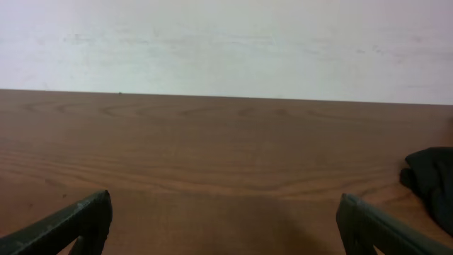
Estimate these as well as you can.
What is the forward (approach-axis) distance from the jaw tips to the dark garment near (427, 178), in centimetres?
18.7
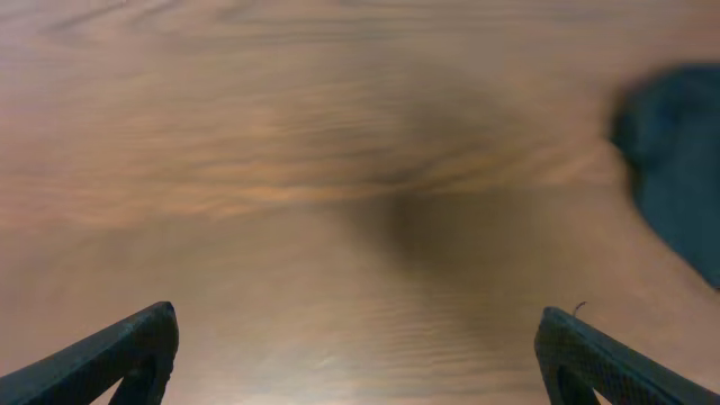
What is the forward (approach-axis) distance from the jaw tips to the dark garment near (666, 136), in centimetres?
26.7
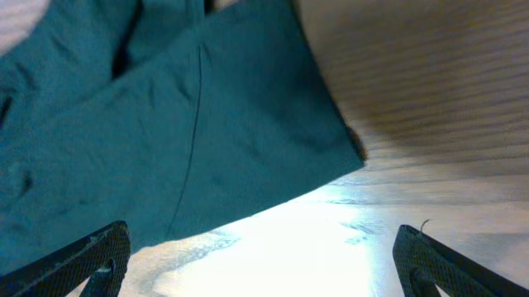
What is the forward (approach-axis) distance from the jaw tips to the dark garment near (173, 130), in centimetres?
11.6
